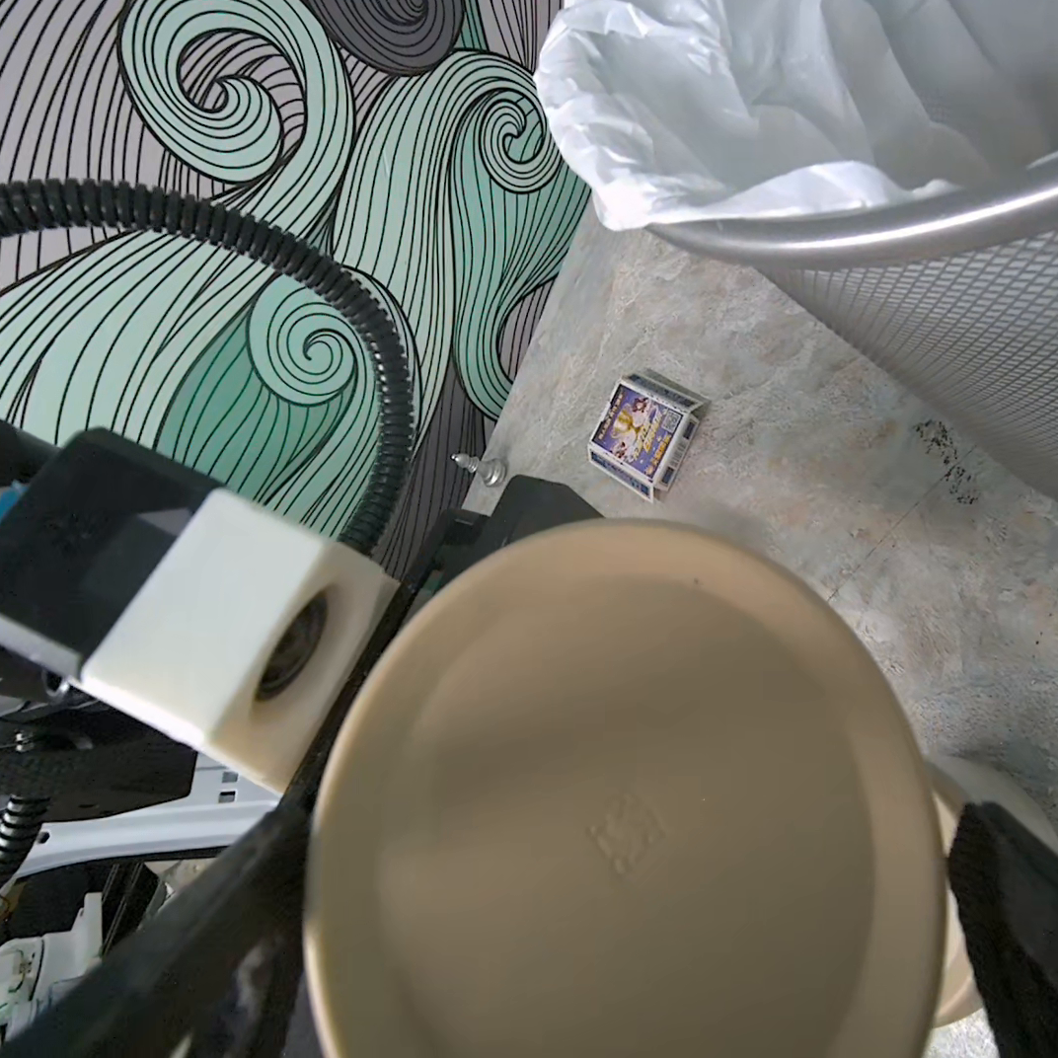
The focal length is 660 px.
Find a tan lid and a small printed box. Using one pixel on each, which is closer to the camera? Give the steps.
Tan lid: pixel (628, 847), depth ≈ 8.7 cm
Small printed box: pixel (647, 427), depth ≈ 54.9 cm
Compare the depths: 8.7 < 54.9
Answer: tan lid
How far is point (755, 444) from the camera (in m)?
0.476
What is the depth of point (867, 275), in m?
0.144
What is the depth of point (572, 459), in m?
0.631
